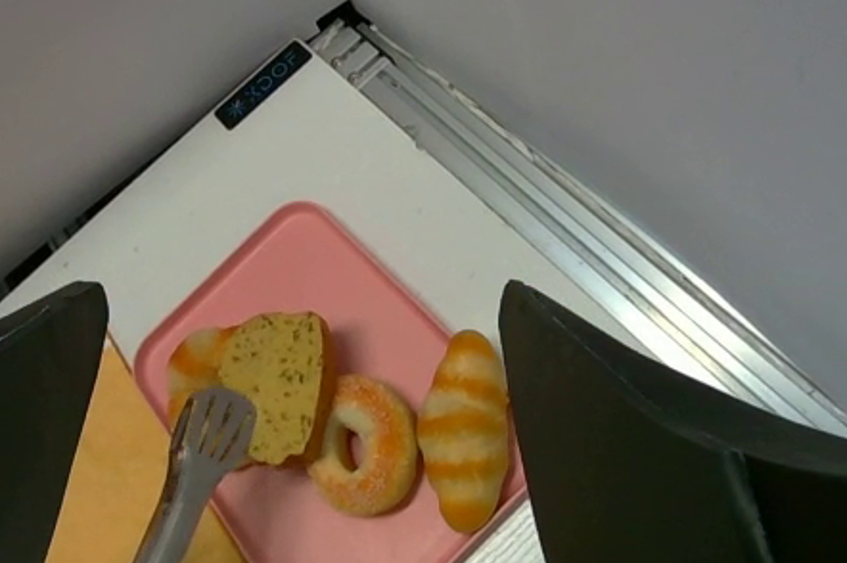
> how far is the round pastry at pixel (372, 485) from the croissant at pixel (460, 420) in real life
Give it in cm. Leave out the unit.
7.6
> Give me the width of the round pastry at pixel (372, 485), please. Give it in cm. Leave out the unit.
6.8
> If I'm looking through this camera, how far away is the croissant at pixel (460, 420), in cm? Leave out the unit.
49.7
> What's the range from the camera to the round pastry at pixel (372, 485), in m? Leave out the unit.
0.508
